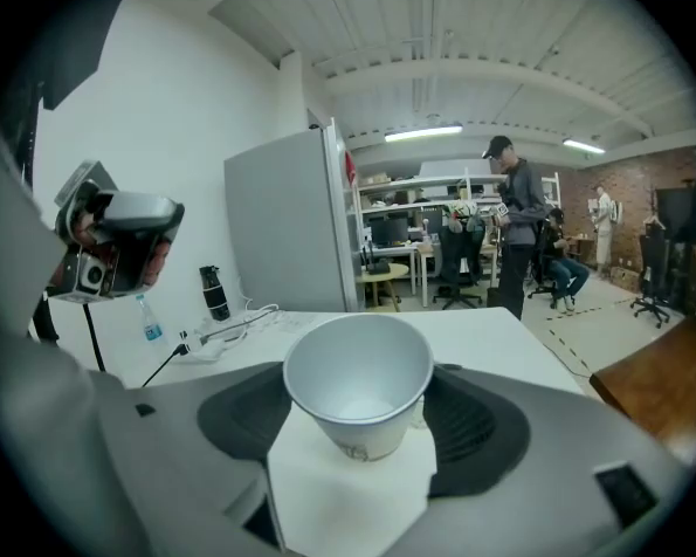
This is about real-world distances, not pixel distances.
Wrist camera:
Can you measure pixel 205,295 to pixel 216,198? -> 49.8cm.
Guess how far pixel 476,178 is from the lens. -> 237.6cm.
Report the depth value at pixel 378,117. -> 227.6cm.
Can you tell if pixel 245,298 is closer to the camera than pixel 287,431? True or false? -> False.
